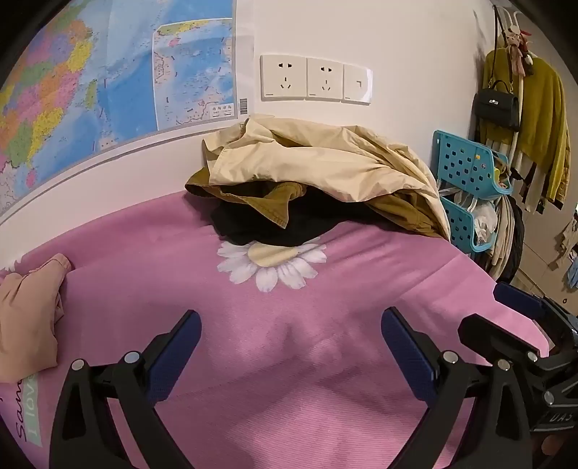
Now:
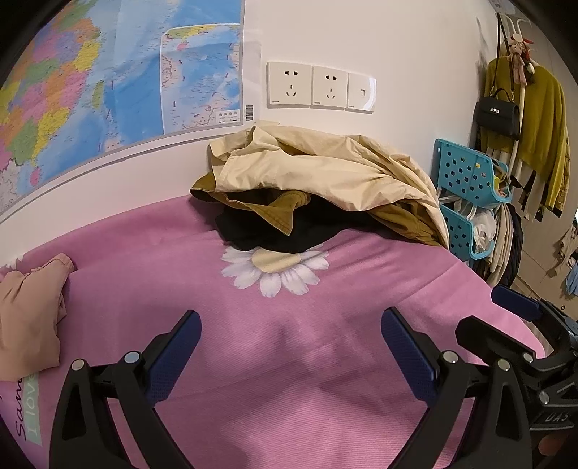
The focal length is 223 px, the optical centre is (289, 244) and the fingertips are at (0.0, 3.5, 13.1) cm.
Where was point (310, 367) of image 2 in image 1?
[308, 363]
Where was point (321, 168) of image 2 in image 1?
[317, 159]
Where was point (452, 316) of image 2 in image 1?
[456, 310]
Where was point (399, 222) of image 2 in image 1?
[398, 213]
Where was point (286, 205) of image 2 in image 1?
[281, 197]
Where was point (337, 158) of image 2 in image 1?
[333, 149]
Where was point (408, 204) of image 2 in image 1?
[407, 194]
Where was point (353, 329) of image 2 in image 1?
[354, 323]
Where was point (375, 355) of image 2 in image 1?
[379, 350]
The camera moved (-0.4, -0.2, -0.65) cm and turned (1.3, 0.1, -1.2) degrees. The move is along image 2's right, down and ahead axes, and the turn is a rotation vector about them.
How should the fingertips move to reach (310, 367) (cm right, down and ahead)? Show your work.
Same point in image 1: (308, 363)
Lens distortion: too large to triangulate
Depth ≈ 17.6 cm
Right of the camera ≈ 1.8 cm
Down from the camera ≈ 10.9 cm
Offset = (right, down, depth) - fingertips = (1.8, 10.9, 17.6) - (0.0, 3.5, 13.1) = (1.8, 7.4, 4.5) cm
Between the fingers? no
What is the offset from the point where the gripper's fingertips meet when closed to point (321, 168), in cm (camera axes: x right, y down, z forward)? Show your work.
Same point in image 1: (317, 159)
Lens distortion: small
Without the rotation = (317, 159) rotated by (-1.3, -0.1, 1.2) degrees = (318, 165)
Parallax in x = 318 - 321 = -3 px, too small to triangulate
Depth ≈ 28.1 cm
Right of the camera ≈ 4.3 cm
Down from the camera ≈ -10.0 cm
Offset = (right, down, depth) - fingertips = (4.3, -10.0, 28.1) - (0.0, 3.5, 13.1) = (4.3, -13.5, 15.0) cm
Between the fingers? no
